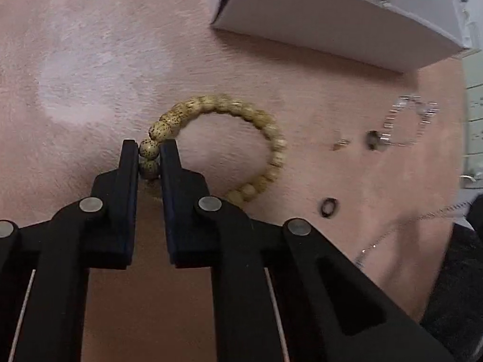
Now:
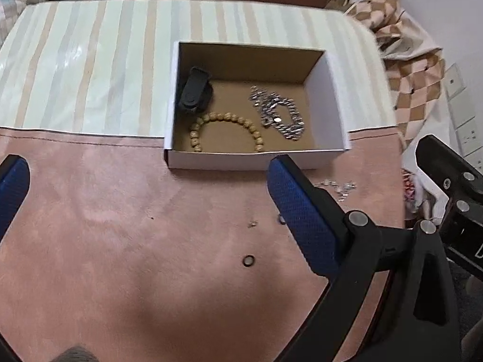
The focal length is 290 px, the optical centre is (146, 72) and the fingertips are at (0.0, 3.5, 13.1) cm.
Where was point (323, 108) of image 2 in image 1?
out of view
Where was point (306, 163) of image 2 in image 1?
[400, 58]
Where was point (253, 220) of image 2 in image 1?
[342, 138]
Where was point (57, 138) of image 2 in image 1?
out of view
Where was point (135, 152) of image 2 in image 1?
out of view
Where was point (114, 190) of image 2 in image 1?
[105, 59]
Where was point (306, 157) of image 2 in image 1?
[419, 40]
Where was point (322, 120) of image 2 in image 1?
[417, 4]
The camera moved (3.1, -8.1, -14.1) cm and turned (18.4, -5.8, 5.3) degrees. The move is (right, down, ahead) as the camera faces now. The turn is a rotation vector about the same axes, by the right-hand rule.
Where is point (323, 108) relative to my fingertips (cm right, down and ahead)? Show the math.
Match in image 1: out of view, so can't triangulate
Estimated depth: about 28.4 cm
Right of the camera: about 20.0 cm
Down from the camera: about 4.2 cm
Offset = (right, down, depth) - fingertips = (20.0, 4.2, 28.4) - (0.0, 3.5, 13.1) = (20.0, 0.7, 15.3) cm
Is that point where the fingertips would close? no
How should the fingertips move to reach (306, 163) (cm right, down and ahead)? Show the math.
Match in image 1: (400, 58)
Lens distortion: too large to triangulate
Estimated depth: about 26.0 cm
Right of the camera: about 16.7 cm
Down from the camera: about 9.5 cm
Offset = (right, down, depth) - fingertips = (16.7, 9.5, 26.0) - (0.0, 3.5, 13.1) = (16.7, 6.0, 12.9) cm
Is that point where the fingertips would close? no
